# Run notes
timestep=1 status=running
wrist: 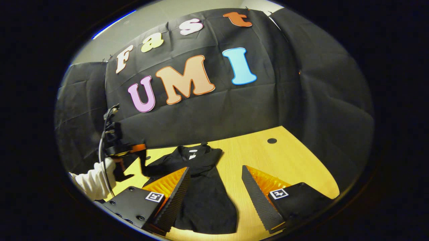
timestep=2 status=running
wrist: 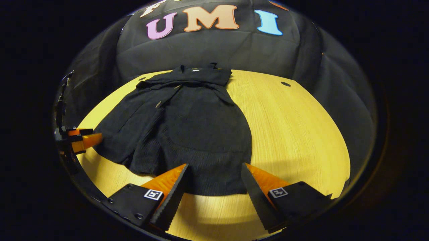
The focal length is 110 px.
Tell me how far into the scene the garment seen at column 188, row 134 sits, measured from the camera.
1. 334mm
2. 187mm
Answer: 2.
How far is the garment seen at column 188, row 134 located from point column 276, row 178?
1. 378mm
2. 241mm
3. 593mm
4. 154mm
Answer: 4.
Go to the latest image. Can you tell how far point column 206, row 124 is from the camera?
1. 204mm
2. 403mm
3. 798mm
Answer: 1.
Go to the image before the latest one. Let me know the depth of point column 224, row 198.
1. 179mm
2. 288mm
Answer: 2.
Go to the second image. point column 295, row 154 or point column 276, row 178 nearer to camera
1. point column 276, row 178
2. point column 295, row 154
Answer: 1.
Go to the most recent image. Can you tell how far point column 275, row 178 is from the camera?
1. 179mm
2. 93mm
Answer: 2.
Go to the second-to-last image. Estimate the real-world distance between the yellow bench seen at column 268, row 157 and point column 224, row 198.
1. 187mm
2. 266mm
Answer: 2.
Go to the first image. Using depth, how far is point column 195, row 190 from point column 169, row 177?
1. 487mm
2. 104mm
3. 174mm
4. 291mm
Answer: 4.
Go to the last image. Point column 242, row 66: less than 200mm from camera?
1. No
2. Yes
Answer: 1.
